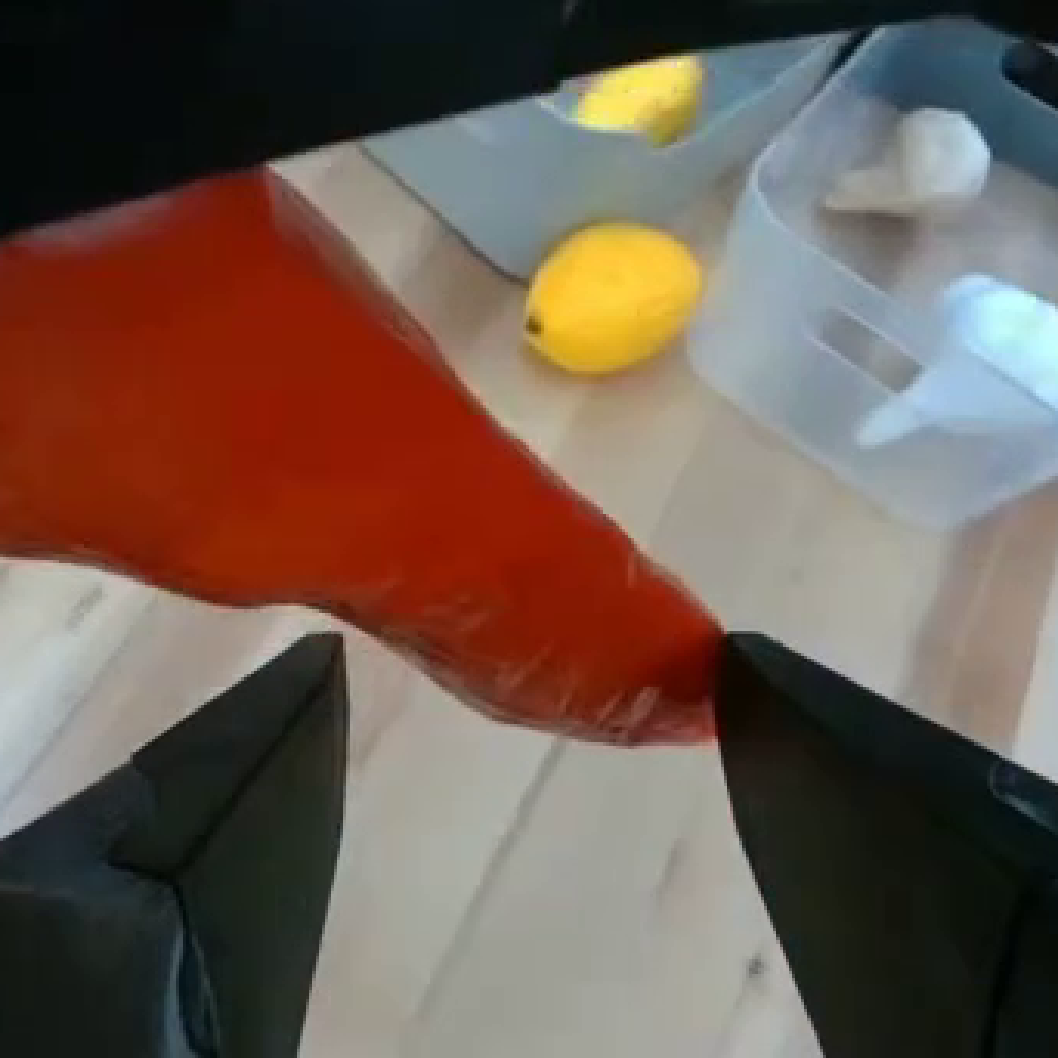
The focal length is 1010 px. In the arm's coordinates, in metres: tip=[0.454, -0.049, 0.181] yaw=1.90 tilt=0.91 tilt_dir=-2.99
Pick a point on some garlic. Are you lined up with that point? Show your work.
Garlic: pixel (929, 174)
Where the gripper would land if lowered vertically: (532, 686)
Offset right in the image ≈ 0.218 m
Offset up in the image ≈ 0.279 m
Image right, in the arm's axes = (cos(yaw), sin(yaw)) = (cos(1.90), sin(1.90)) = (-0.323, 0.946)
Image up, in the arm's axes = (-sin(yaw), cos(yaw)) = (-0.946, -0.323)
Move = offset right * image right + offset up * image up = 0.218 * (-0.323, 0.946) + 0.279 * (-0.946, -0.323) = (-0.334, 0.116) m
Goal = tip + move = (0.454, -0.049) + (-0.334, 0.116) = (0.120, 0.067) m
Distance to move = sqrt((-0.334)^2 + 0.116^2) = 0.354 m
Lined up (within 0.02 m)? 0.354 >= 0.02, so no
